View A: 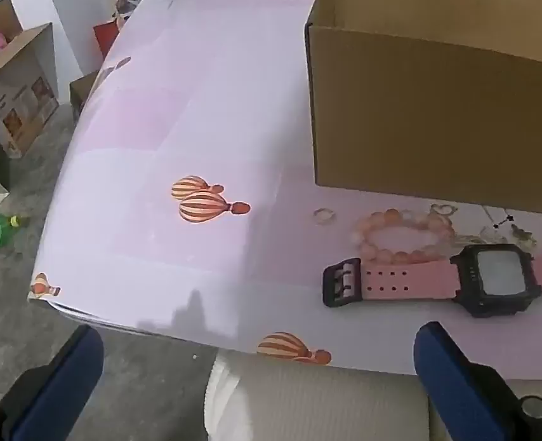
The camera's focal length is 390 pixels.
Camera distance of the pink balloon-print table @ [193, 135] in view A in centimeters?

30.5 centimeters, roughly.

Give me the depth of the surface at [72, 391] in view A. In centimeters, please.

It's about 7.9 centimeters away.

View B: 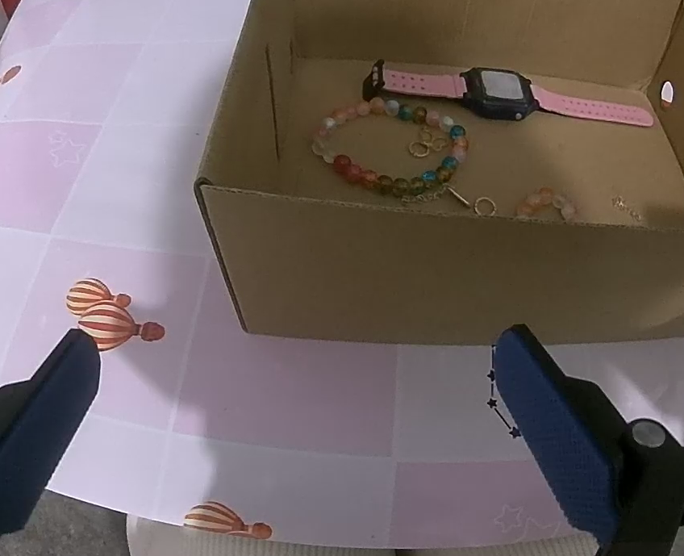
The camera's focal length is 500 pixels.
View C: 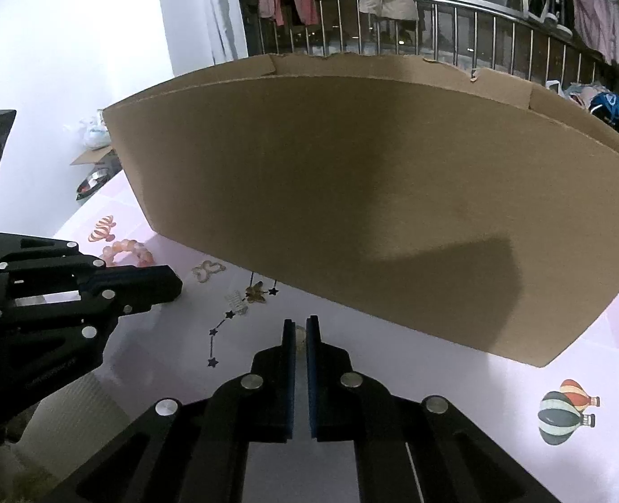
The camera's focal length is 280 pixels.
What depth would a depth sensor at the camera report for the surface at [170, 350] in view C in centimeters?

Estimated at 13.0 centimeters.

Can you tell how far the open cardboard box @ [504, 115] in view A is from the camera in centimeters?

The depth is 17.2 centimeters.

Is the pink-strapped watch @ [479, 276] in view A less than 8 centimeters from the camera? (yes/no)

No

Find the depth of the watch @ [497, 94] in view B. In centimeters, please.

It's roughly 30.0 centimeters from the lens.

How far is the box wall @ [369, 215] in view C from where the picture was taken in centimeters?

Roughly 9.6 centimeters from the viewpoint.

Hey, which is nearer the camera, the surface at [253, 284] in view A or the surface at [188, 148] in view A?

Looks like the surface at [253, 284] in view A.

